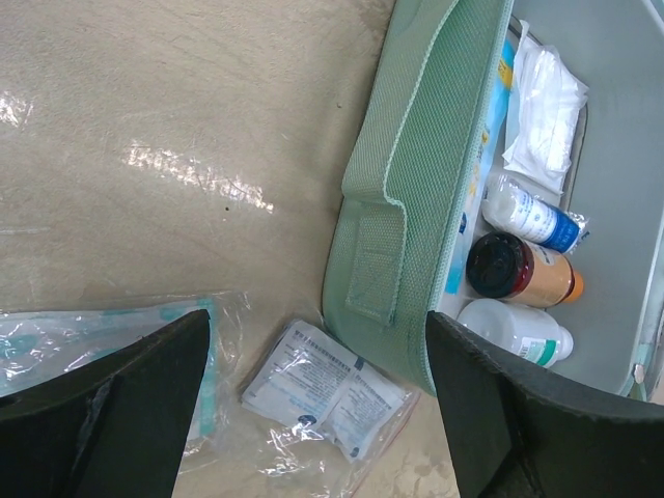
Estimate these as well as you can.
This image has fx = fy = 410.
[INFO] farther target (the surface at (x=338, y=23), the surface at (x=579, y=340)): surface at (x=579, y=340)
[INFO] the surface at (x=178, y=256) distance to camera (centimeters): 18
[INFO] the surface at (x=134, y=313) depth value (centimeters): 17
[INFO] depth reading for the surface at (x=574, y=172) (centimeters): 34
[INFO] measured distance the surface at (x=574, y=172) to the surface at (x=134, y=313) (centimeters): 35
[INFO] Euclidean the surface at (x=171, y=28)–the surface at (x=338, y=23) (centimeters): 9
[INFO] camera depth of the surface at (x=33, y=200) (centimeters): 15
[INFO] lens-to-surface at (x=171, y=28) distance (centimeters): 17
